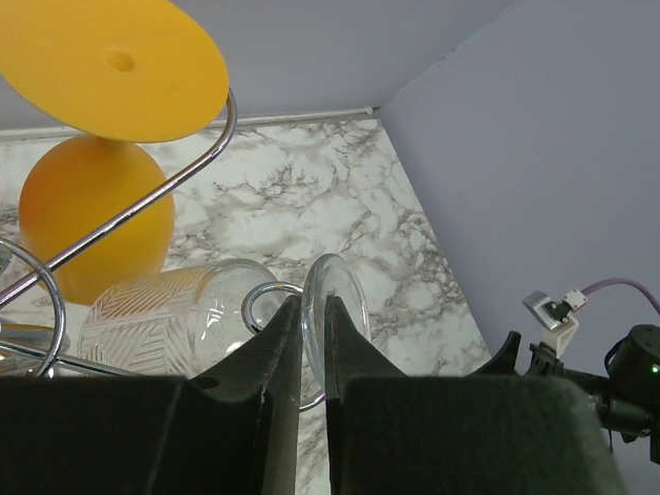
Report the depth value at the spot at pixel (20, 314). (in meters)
0.380
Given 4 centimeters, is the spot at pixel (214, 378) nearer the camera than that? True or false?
false
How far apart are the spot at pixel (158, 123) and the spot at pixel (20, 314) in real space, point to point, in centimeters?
35.5
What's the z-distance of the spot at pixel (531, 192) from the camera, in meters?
0.771
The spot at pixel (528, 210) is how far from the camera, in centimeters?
78.5
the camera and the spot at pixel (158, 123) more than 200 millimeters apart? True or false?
false
